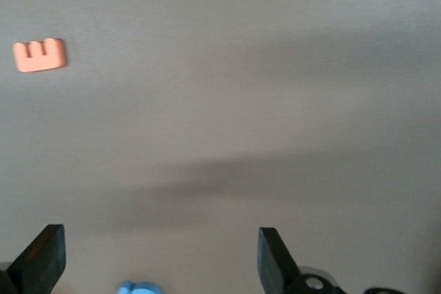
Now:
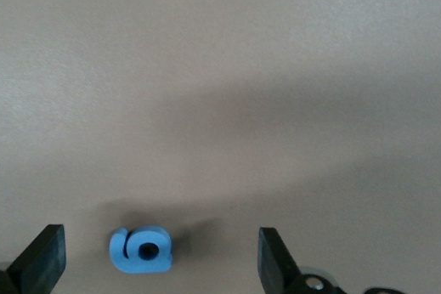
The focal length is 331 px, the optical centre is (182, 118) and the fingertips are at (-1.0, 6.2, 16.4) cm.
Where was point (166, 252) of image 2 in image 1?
out of view
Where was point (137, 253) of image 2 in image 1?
out of view
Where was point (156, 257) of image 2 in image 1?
out of view
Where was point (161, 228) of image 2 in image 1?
[155, 286]
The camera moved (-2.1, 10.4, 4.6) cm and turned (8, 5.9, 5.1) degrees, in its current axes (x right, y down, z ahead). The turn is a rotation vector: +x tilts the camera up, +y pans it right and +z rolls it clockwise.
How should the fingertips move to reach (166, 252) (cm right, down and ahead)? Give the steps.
Match in image 1: out of view, so can't triangulate
Depth by eye ≈ 17.7 cm
Right of the camera = (x - centre x) × depth / focal length = (166 - 182) × 17.7 / 331 = -0.9 cm
Down from the camera = (y - centre y) × depth / focal length = (252 - 118) × 17.7 / 331 = 7.2 cm
Offset = (right, down, depth) - fingertips = (-0.9, 7.2, 17.7) - (-1.0, 6.2, 16.4) = (0.1, 1.0, 1.3) cm
Would closing now pinch that exact spot? maybe
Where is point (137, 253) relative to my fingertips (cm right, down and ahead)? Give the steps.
Match in image 1: out of view, so can't triangulate
Depth by eye ≈ 17.7 cm
Right of the camera = (x - centre x) × depth / focal length = (137 - 182) × 17.7 / 331 = -2.4 cm
Down from the camera = (y - centre y) × depth / focal length = (253 - 118) × 17.7 / 331 = 7.2 cm
Offset = (right, down, depth) - fingertips = (-2.4, 7.2, 17.7) - (-1.0, 6.2, 16.4) = (-1.4, 1.0, 1.3) cm
Would closing now pinch that exact spot? maybe
